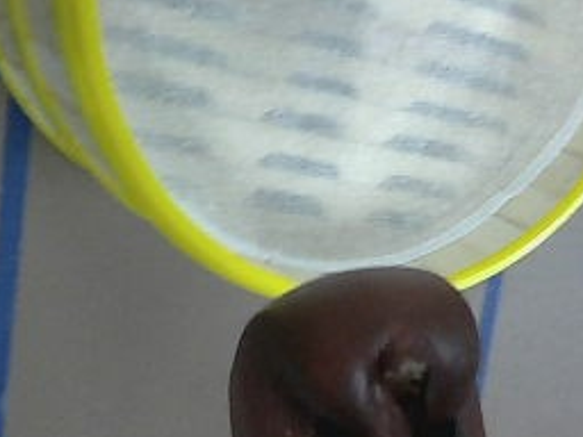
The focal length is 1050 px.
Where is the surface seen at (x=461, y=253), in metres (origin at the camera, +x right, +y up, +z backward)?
(0.057, -0.012, -0.356)

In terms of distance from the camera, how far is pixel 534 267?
0.535m

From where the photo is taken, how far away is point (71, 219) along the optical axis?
405mm

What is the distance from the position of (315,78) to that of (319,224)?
0.155ft

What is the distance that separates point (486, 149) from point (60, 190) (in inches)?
6.25

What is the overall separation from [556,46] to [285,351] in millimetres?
252

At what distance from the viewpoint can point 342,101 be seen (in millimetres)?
340

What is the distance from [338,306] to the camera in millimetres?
155

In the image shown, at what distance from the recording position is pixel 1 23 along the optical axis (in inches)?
13.37

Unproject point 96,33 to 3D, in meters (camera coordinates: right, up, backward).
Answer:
(-0.052, 0.050, -0.280)

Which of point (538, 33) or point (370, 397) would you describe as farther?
point (538, 33)

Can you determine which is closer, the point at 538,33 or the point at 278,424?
the point at 278,424

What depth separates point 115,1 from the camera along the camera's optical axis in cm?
28.9

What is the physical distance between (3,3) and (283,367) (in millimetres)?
217

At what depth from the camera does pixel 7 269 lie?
39.9cm

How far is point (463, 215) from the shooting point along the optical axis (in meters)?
0.367

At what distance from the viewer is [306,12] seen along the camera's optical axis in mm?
324

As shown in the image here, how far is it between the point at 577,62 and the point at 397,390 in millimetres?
259

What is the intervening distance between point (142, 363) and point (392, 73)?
0.171 m

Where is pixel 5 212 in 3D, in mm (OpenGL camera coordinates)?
(-105, 2, -391)
